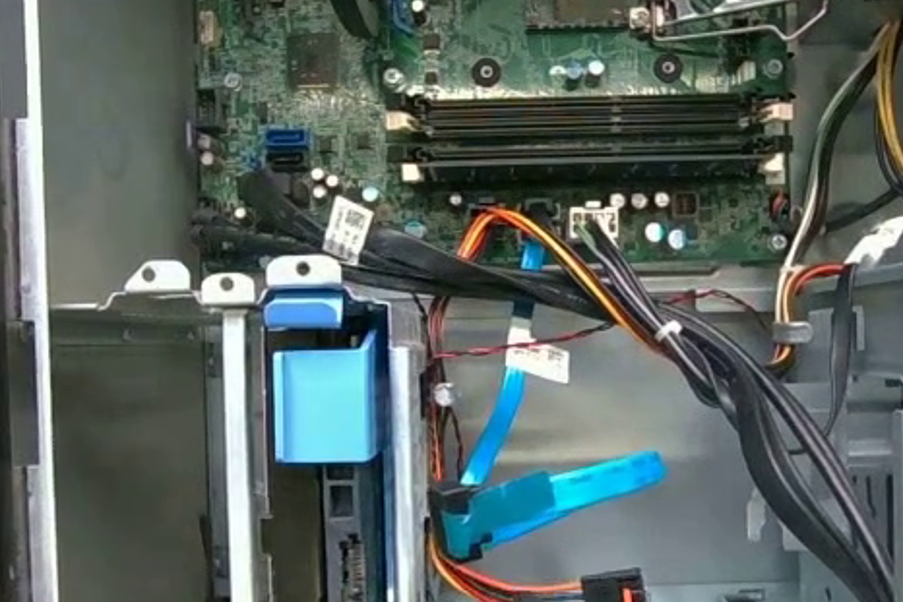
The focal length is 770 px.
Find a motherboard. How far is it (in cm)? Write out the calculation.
Pixel: (429, 53)
Endpoints: (198, 72), (789, 72)
Apparent size = 789 - 198 = 591 px
Real size ≈ 24.4 cm
Depth = focal length * real size / apparent size = 770 * 24.4 / 591 = 31.8 cm
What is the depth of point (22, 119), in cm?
16.6
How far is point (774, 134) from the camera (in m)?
0.316
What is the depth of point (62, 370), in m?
0.219
